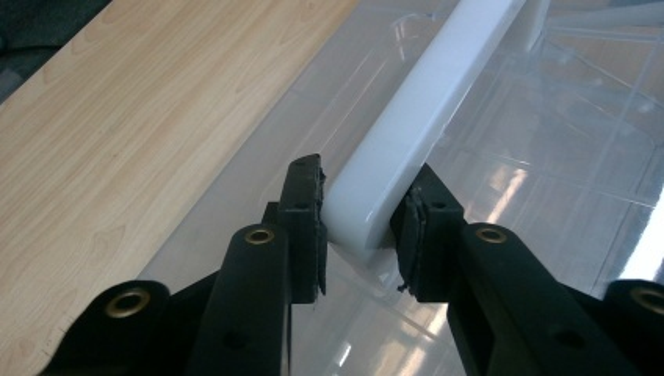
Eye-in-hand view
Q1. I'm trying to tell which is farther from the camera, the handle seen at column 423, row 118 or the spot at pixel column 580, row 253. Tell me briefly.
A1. The spot at pixel column 580, row 253, it's more distant.

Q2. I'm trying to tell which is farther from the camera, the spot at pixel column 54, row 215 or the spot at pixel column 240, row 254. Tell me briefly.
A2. The spot at pixel column 54, row 215, it's more distant.

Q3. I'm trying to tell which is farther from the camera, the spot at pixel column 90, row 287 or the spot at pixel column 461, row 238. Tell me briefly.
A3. The spot at pixel column 90, row 287, it's more distant.

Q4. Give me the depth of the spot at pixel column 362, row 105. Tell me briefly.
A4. Around 14.3 in.

